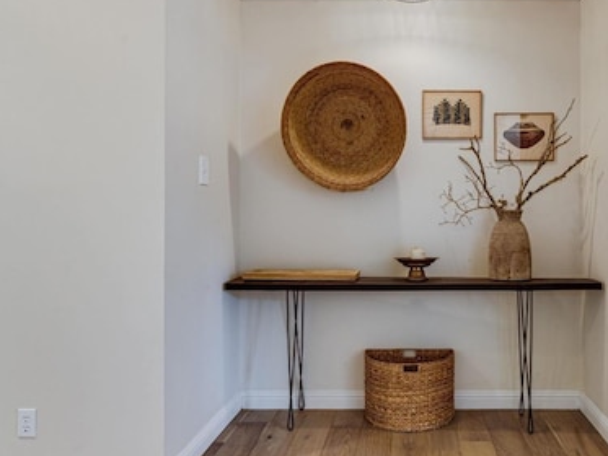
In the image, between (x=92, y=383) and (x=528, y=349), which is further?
(x=528, y=349)

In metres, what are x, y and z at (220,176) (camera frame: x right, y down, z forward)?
(-0.42, -0.27, 2.74)

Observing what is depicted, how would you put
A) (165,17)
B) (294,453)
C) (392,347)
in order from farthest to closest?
(392,347), (294,453), (165,17)

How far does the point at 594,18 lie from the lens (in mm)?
2508

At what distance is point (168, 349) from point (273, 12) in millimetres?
1970

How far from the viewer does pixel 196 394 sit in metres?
2.46

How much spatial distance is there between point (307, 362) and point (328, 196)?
0.98 m

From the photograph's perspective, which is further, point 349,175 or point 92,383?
point 349,175

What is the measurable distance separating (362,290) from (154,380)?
3.67 feet

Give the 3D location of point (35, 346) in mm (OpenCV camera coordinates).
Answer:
(-1051, 464, 2178)

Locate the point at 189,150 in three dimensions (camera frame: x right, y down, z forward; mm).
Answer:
(-499, -349, 2339)

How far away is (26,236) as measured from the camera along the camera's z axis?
217 cm

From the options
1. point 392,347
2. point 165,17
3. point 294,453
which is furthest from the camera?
point 392,347

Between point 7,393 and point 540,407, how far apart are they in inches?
103

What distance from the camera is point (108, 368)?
2.14m

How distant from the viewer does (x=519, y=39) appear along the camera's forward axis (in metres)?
2.77

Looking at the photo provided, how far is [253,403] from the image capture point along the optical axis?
3.06m

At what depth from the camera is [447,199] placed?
287cm

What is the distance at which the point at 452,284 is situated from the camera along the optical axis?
2.53m

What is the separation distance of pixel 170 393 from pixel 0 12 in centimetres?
167

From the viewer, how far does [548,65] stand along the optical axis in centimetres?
276

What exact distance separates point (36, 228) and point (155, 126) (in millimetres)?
623

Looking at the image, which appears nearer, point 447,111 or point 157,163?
point 157,163
